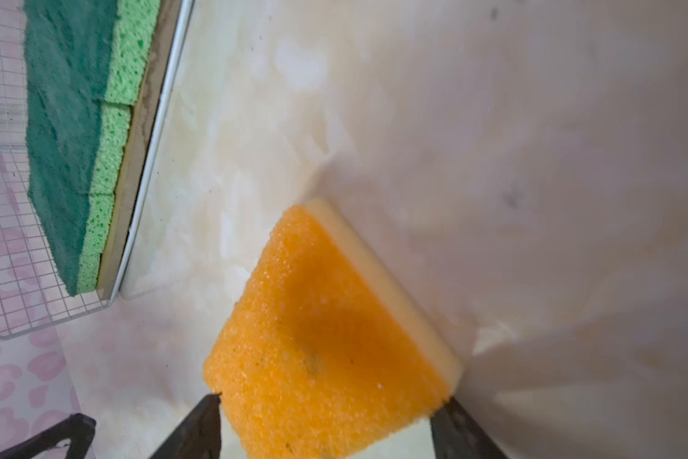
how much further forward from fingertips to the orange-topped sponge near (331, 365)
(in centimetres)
approximately 1.2 centimetres
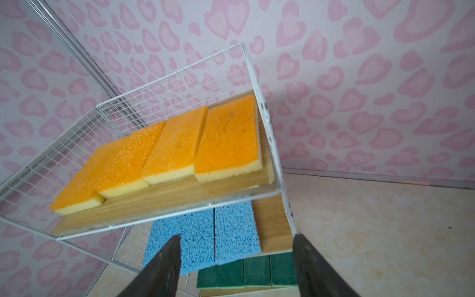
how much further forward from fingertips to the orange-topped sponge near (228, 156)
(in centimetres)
approximately 8.5 centimetres
